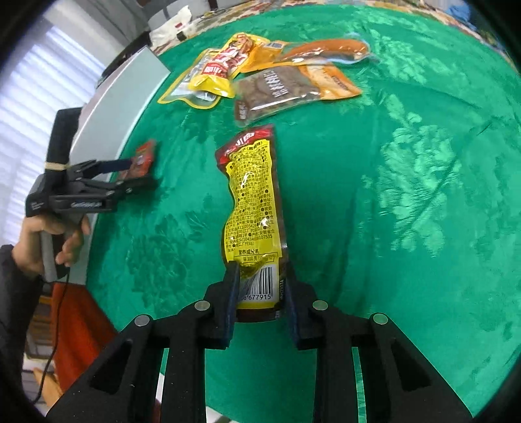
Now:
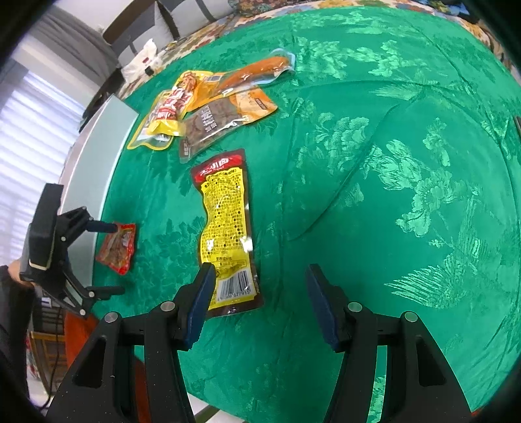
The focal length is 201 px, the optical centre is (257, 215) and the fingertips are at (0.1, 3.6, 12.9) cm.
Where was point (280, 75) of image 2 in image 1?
[361, 59]
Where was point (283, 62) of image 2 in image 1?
[364, 48]
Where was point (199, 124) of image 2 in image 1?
[264, 87]
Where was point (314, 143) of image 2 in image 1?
[403, 142]
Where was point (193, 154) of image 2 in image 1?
[252, 119]
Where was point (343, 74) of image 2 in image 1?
[423, 79]
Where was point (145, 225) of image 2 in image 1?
[171, 196]
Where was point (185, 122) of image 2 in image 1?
[238, 83]
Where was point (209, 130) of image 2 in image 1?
[278, 96]
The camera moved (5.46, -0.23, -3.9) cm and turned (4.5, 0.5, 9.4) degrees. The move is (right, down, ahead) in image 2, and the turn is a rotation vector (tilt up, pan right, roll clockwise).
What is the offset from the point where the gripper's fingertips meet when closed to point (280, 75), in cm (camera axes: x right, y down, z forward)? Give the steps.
Same point in image 1: (361, 59)
Lens distortion: too large to triangulate
Depth ≈ 21.2 cm
Right of the camera ≈ 2.9 cm
Down from the camera ≈ -18.2 cm
Offset = (right, down, depth) - fingertips = (2.9, -18.2, 21.2) - (0.1, 3.6, 12.9) = (2.8, -21.8, 8.3) cm
Between the fingers? no
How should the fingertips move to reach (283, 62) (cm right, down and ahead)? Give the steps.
Same point in image 1: (364, 48)
Lens distortion: too large to triangulate
Depth ≈ 19.6 cm
Right of the camera ≈ 3.3 cm
Down from the camera ≈ -19.1 cm
Offset = (right, down, depth) - fingertips = (3.3, -19.1, 19.6) - (0.1, 3.6, 12.9) = (3.2, -22.7, 6.7) cm
Between the fingers? no
